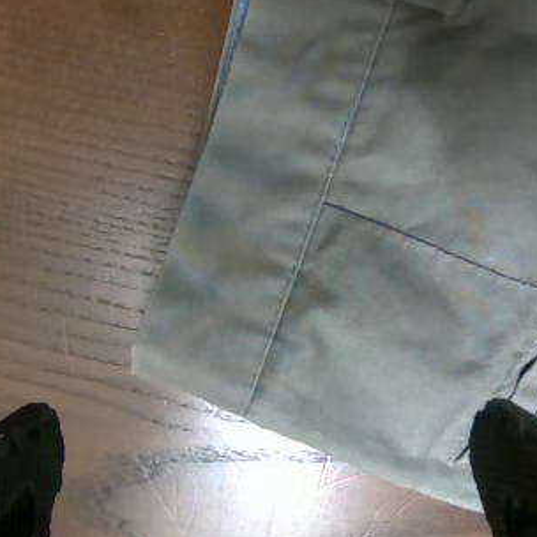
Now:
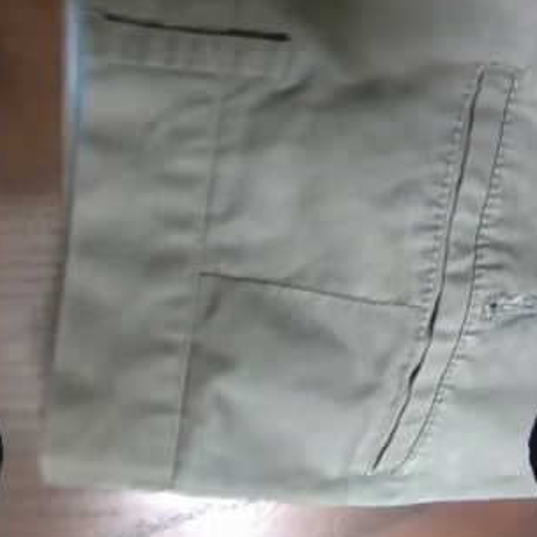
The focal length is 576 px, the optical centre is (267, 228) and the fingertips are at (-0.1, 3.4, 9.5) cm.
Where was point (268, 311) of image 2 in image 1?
[385, 257]
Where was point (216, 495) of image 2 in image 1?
[288, 435]
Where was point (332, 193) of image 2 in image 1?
[481, 148]
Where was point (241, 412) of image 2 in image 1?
[333, 354]
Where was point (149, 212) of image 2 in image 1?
[287, 130]
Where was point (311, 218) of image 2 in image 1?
[453, 170]
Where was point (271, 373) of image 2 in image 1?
[373, 322]
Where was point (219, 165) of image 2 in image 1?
[368, 95]
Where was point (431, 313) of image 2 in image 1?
out of view
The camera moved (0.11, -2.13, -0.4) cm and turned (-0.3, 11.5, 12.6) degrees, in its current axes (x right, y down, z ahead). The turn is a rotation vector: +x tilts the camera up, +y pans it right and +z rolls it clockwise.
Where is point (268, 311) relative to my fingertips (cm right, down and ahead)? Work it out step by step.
In image 1: (385, 257)
Lens distortion: small
Corrected for the turn = (385, 257) rotated by (0.3, -11.5, -12.6) degrees = (272, 240)
Shift in y = 240 - 311 = -71 px
Pixels from centre = 240 - 228 = 12 px
Depth = (focal length * move down - pixels from centre * move ahead) / shift = (576 * (-2.13) - 12 * (-0.4)) / (-71) = (-1226.88 - (-4.8)) / (-71) = -1222.08 / (-71) = 17.2 cm
Right of the camera = (x - centre x) * depth / focal length = (268 - 267) * 17.2 / 576 = 0.0 cm
Down from the camera = (y - centre y) * depth / focal length = (311 - 228) * 17.2 / 576 = 2.5 cm
Offset = (right, down, depth) - fingertips = (0.0, 2.5, 17.2) - (-0.1, 3.4, 9.5) = (0.1, -0.9, 7.7) cm
Is that point where the fingertips would close? no
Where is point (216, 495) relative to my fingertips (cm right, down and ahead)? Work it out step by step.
In image 1: (288, 435)
Lens distortion: small
Corrected for the turn = (288, 435) rotated by (0.3, -11.5, -12.6) degrees = (217, 436)
Shift in y = 436 - 495 = -59 px
Pixels from centre = 436 - 228 = 208 px
Depth = (focal length * move down - pixels from centre * move ahead) / shift = (576 * (-2.13) - 208 * (-0.4)) / (-59) = (-1226.88 - (-83.2)) / (-59) = -1143.68 / (-59) = 19.4 cm
Right of the camera = (x - centre x) * depth / focal length = (216 - 267) * 19.4 / 576 = -1.7 cm
Down from the camera = (y - centre y) * depth / focal length = (495 - 228) * 19.4 / 576 = 9.0 cm
Offset = (right, down, depth) - fingertips = (-1.7, 9.0, 19.4) - (-0.1, 3.4, 9.5) = (-1.6, 5.6, 9.9) cm
Is that point where the fingertips would close? no
